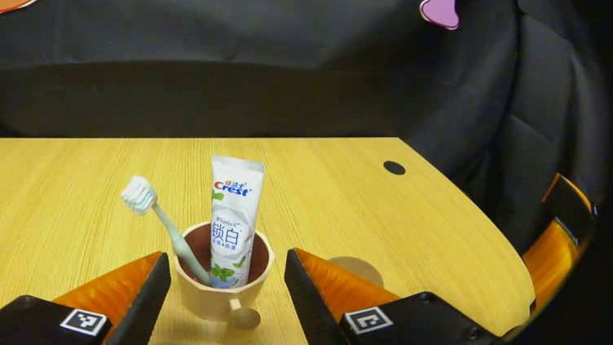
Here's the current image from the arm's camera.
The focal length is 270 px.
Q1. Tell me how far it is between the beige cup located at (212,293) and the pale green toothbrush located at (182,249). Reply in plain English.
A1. Roughly 38 mm.

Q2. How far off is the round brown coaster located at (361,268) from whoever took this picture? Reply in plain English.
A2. Somewhere near 279 mm.

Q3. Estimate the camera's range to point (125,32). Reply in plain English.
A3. About 266 mm.

